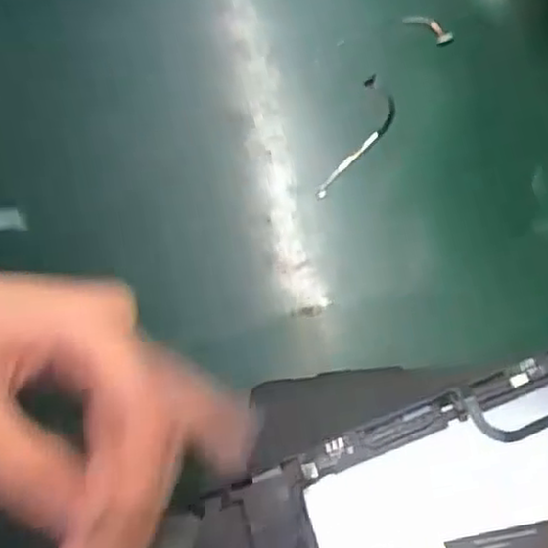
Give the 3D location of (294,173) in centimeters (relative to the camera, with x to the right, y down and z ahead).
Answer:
(1.2, -5.6, 39.0)

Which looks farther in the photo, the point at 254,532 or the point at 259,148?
the point at 259,148

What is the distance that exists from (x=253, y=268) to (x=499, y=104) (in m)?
0.173

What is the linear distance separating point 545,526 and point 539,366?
6.2 centimetres

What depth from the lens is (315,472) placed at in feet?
1.013

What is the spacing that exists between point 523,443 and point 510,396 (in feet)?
0.062

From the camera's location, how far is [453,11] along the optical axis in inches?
16.92

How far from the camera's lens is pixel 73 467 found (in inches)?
9.07

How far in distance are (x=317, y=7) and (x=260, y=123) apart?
0.369ft

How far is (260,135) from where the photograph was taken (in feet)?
1.317

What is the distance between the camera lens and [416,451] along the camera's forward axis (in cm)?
30.9

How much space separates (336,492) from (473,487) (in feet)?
0.181

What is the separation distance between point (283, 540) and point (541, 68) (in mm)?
288

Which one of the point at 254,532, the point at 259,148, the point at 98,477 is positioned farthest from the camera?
the point at 259,148

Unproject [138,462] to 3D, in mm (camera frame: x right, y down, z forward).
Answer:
(-38, 52, 229)

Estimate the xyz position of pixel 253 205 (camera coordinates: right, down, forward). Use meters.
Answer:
(-0.010, -0.038, 0.386)

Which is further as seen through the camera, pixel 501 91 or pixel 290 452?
pixel 501 91

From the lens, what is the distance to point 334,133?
0.399 m

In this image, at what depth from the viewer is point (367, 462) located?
0.309 m

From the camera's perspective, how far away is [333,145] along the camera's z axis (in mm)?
395

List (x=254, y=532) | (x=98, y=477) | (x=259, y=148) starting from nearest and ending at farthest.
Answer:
(x=98, y=477) → (x=254, y=532) → (x=259, y=148)

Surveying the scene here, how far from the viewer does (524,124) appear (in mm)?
395
